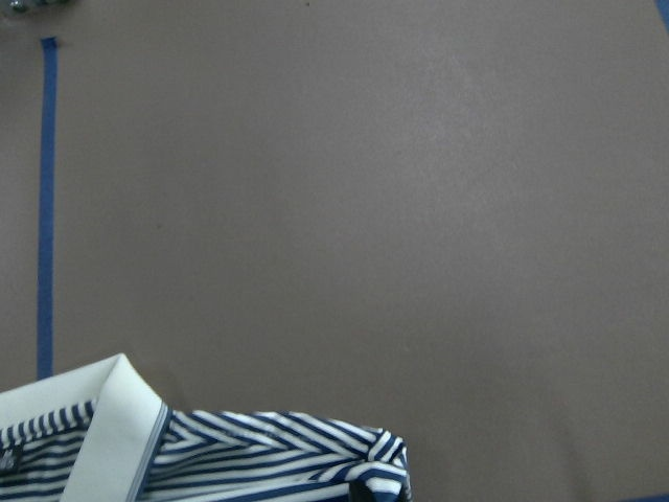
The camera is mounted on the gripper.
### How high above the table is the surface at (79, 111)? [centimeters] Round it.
0 cm

